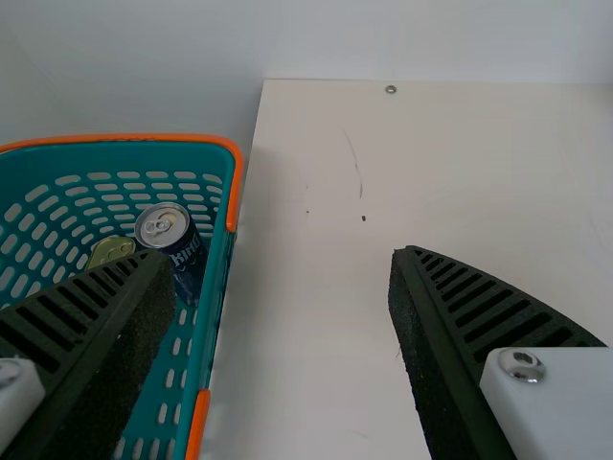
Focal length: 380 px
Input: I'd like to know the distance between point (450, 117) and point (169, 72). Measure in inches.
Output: around 15 inches
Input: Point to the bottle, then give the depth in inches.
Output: I can't tell, because I don't see any bottle.
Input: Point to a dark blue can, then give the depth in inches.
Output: (172, 241), 14 inches
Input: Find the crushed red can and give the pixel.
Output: I don't see a crushed red can.
